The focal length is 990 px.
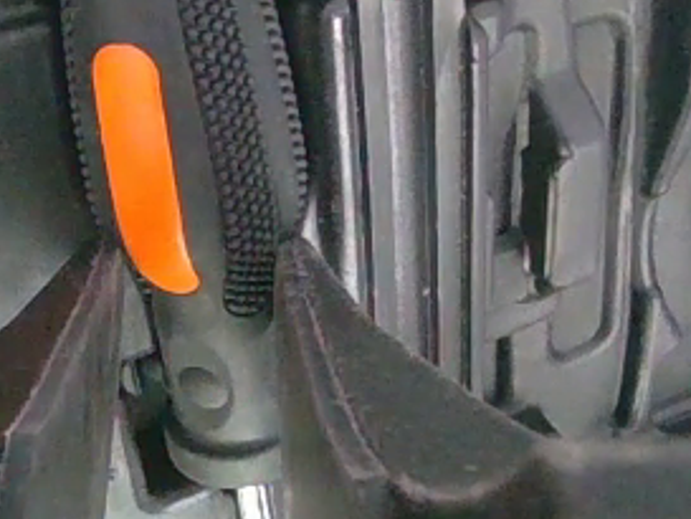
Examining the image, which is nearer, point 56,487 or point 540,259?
point 56,487

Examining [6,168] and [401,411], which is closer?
[401,411]

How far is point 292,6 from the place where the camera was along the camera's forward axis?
13.3 cm

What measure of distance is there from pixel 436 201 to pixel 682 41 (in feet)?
0.215

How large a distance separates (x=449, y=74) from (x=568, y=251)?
0.174ft

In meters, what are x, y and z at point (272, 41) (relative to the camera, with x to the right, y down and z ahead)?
(-0.010, -0.029, 0.128)

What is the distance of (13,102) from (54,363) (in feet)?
0.142

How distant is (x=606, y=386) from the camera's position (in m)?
0.238

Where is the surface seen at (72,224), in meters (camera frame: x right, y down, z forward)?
(-0.038, -0.005, 0.136)

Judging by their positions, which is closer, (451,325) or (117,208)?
(117,208)

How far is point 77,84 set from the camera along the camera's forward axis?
4.84 inches

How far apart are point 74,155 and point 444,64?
54 millimetres

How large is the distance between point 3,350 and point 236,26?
0.051 meters

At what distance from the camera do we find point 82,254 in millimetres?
133

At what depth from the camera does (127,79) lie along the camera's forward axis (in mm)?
121

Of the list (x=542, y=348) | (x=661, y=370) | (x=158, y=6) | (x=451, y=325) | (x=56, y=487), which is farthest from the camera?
(x=661, y=370)

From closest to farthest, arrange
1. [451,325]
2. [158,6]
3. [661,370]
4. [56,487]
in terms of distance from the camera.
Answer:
1. [56,487]
2. [158,6]
3. [451,325]
4. [661,370]

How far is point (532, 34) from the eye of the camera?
6.35 inches

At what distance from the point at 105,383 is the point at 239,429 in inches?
1.69

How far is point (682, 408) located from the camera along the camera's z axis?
253 mm

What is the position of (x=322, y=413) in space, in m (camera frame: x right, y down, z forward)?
(-0.002, 0.013, 0.086)

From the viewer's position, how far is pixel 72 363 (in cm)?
9.6

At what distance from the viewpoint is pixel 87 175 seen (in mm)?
130
